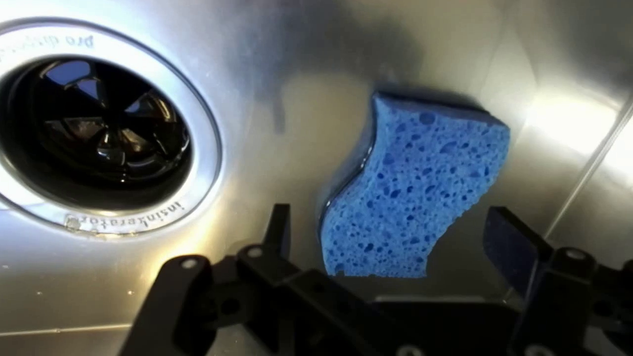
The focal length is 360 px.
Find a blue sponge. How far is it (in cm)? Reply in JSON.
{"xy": [410, 183], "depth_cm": 18.8}
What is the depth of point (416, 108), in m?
0.17
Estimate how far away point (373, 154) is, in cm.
19.1
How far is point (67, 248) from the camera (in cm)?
21.0
